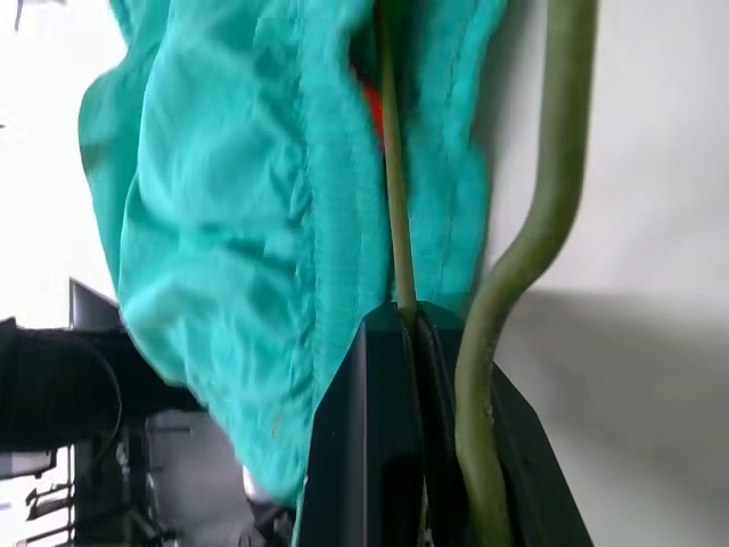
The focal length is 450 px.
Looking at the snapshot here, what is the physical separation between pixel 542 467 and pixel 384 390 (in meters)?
0.023

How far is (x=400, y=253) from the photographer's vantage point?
0.289 ft

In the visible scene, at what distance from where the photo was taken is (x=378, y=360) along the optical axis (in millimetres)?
70

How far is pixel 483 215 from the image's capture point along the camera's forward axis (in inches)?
4.02

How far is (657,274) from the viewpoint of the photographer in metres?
0.087

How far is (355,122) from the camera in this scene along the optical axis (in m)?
0.100

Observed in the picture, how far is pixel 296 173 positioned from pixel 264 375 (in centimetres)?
5.7

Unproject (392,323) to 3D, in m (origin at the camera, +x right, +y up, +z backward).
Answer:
(0.006, -0.009, -0.079)

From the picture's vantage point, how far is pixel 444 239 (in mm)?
104

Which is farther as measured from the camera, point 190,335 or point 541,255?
point 190,335

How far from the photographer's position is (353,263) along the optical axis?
4.25 inches

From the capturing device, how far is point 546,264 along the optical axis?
2.10 inches

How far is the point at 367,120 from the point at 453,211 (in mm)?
28

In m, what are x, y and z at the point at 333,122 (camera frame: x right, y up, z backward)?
(-0.006, 0.035, -0.103)

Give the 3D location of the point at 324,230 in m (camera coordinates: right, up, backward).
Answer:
(-0.009, 0.010, -0.109)

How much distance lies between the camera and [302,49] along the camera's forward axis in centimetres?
10.6

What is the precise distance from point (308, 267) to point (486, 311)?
0.218 feet

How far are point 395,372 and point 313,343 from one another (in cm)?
5.3

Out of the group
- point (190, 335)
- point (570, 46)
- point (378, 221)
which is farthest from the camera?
point (190, 335)

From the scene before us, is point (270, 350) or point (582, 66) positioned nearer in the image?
point (582, 66)

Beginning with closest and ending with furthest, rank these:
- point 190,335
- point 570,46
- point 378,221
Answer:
point 570,46, point 378,221, point 190,335

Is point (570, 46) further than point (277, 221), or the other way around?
point (277, 221)

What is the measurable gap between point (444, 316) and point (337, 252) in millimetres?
36
